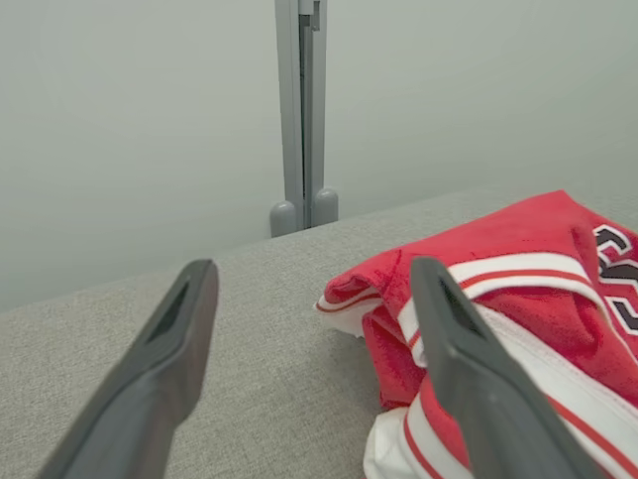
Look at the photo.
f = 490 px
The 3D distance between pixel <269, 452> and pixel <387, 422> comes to 6.4 centimeters.
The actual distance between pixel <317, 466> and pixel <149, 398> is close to 17.6 centimeters.
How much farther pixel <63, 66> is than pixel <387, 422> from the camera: 29.7 centimeters.
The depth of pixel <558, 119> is 85.5 centimeters.
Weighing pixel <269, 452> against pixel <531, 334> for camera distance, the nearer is pixel <531, 334>.
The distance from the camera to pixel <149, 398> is 7.1 centimeters.
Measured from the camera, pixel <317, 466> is 22.5 centimeters away.
